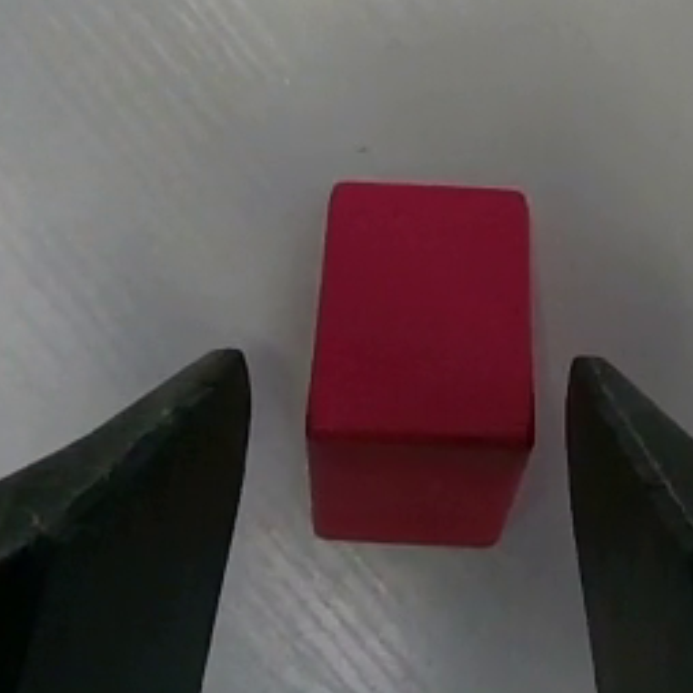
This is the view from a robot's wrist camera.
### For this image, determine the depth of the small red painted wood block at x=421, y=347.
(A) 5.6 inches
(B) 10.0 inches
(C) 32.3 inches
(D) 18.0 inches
(A) 5.6 inches

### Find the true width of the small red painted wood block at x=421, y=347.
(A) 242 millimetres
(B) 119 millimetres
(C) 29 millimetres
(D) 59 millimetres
(C) 29 millimetres

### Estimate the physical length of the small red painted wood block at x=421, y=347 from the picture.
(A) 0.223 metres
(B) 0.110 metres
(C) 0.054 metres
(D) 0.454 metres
(C) 0.054 metres

